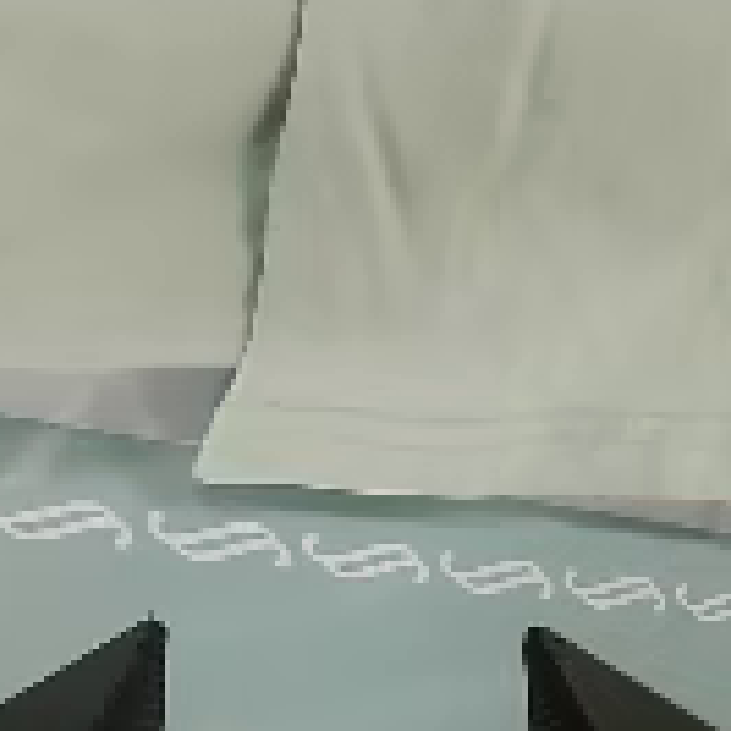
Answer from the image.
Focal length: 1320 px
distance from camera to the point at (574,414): 30.7 cm
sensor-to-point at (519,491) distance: 30.4 cm
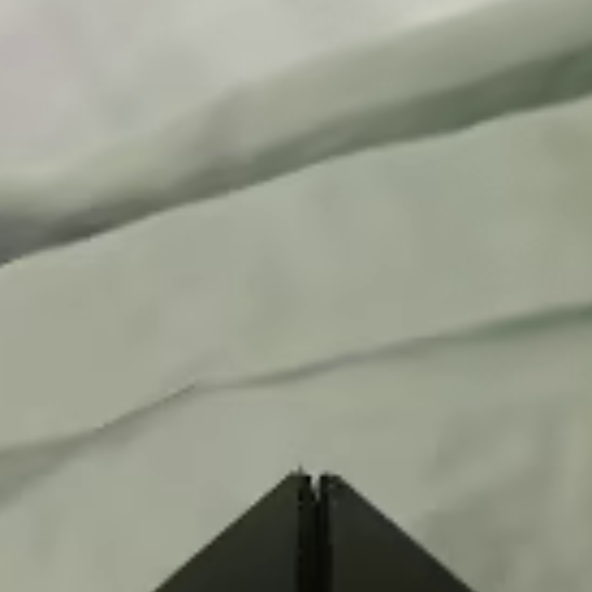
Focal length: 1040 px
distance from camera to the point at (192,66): 33.6 cm
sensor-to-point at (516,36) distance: 38.9 cm
